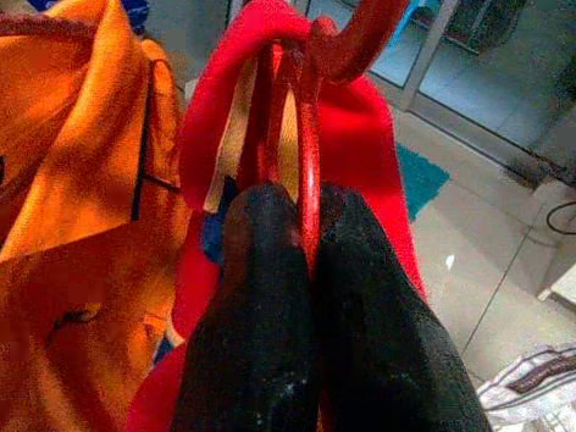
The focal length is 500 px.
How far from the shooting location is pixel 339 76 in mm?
67

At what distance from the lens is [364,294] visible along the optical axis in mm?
66

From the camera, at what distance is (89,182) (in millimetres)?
231

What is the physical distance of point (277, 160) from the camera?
0.119 m

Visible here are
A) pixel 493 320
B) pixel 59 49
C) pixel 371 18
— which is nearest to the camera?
pixel 371 18

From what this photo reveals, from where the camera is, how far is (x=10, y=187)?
8.47 inches

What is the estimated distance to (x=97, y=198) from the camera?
0.237 m

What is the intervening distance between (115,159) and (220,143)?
115 millimetres

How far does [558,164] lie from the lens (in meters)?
1.157

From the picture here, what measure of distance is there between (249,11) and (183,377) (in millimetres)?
108

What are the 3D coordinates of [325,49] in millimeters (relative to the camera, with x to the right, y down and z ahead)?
(5, -24, 70)

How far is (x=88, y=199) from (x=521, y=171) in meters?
1.370

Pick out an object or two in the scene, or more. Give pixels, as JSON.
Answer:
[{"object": "red hanger", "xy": [303, 155]}]

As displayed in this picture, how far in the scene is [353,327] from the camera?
64mm

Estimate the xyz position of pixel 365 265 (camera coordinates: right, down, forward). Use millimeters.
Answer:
(11, 7, 70)

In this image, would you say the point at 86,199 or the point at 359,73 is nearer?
the point at 359,73

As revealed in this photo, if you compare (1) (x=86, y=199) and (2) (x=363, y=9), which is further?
(1) (x=86, y=199)
